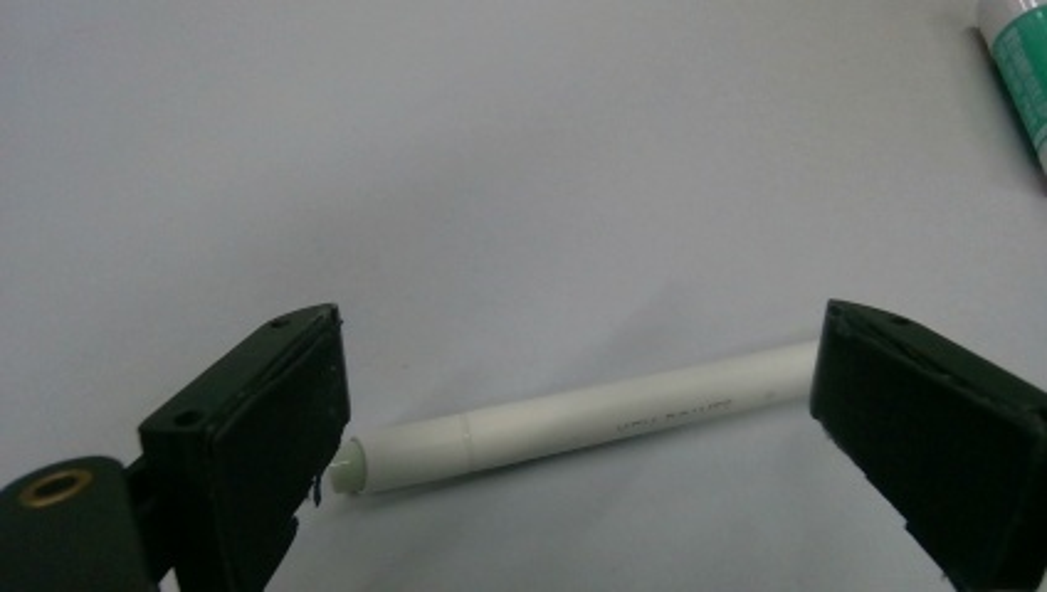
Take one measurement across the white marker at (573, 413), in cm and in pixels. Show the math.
Real size ≈ 1.2 cm
Opposite edges: (569, 393), (580, 446)
Apparent size = √((580 - 569)² + (446 - 393)²) = 54 px
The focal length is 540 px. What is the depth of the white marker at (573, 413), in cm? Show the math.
Distance = focal length · real size / apparent size = 540 · 1.2 / 54 = 12.0 cm
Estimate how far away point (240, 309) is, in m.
0.139
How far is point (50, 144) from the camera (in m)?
0.163
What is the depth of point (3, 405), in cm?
12.4
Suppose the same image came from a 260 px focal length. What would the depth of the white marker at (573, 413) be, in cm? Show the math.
Distance = focal length · real size / apparent size = 260 · 1.2 / 54 = 5.8 cm
